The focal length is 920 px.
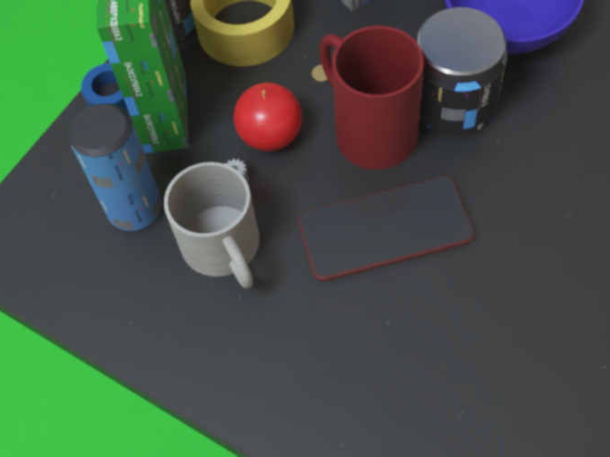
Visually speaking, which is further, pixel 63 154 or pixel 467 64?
pixel 63 154

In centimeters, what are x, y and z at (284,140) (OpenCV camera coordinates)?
(-1.9, -8.2, 85.6)

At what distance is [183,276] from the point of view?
0.828m

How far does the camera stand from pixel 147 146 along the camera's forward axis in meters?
0.885

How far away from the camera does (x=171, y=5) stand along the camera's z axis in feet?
2.987

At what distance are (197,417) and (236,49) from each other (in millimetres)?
370

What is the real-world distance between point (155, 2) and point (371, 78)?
21.5 cm

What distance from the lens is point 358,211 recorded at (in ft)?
2.755

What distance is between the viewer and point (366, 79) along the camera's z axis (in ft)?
2.850

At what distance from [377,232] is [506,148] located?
156 mm

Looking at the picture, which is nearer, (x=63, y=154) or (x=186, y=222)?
(x=186, y=222)

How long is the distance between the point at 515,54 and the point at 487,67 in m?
0.137

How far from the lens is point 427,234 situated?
824 millimetres

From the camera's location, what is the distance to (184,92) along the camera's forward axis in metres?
0.913

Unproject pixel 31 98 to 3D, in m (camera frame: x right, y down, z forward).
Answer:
(-0.587, -0.280, 1.968)

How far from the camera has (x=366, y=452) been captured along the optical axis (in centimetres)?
74.1

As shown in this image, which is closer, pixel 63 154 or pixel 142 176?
pixel 142 176

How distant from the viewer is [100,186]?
78.3 centimetres

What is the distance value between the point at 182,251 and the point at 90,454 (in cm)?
89.1

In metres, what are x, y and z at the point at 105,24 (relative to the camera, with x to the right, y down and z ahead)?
(-0.160, -0.163, 0.735)

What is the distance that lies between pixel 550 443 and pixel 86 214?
461 mm
